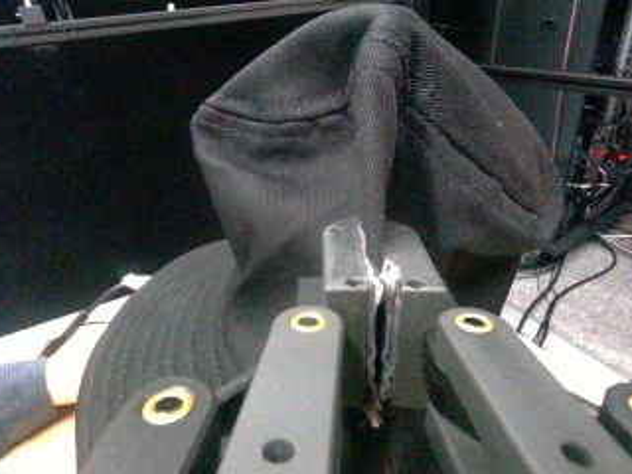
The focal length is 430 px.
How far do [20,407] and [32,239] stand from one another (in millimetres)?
676

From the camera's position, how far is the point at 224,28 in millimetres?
1049

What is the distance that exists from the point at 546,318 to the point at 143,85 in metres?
1.372

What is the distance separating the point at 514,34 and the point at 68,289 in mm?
1466

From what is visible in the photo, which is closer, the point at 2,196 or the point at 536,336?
the point at 2,196

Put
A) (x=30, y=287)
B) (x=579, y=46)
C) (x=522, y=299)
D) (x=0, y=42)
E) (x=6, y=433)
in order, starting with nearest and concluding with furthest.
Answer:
(x=6, y=433) → (x=0, y=42) → (x=30, y=287) → (x=579, y=46) → (x=522, y=299)

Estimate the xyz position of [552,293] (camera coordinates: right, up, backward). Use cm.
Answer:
(84.1, -20.1, -150.8)

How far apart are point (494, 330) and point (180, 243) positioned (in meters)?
1.177

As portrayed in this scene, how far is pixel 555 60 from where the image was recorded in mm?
1227

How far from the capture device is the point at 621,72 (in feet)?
5.546

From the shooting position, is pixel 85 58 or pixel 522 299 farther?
pixel 522 299

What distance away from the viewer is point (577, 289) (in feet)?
4.971

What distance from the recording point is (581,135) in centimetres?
162.0

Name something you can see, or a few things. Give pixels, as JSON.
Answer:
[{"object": "hat", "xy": [330, 139]}]

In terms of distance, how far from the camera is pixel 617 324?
1.346 metres

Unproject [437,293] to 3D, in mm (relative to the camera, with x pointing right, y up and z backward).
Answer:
(23, -11, -81)

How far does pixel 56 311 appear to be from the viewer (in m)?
1.073

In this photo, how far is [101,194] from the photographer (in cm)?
103.7
